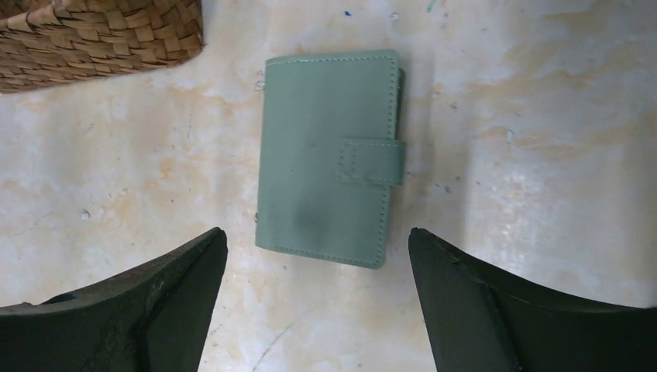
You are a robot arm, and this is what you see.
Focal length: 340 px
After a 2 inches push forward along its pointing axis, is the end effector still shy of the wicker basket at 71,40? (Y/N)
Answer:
Y
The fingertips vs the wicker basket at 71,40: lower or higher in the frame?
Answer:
lower
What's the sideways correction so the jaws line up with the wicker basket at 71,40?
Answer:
4.9 inches to the left
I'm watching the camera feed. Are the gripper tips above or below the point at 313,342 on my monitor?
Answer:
above
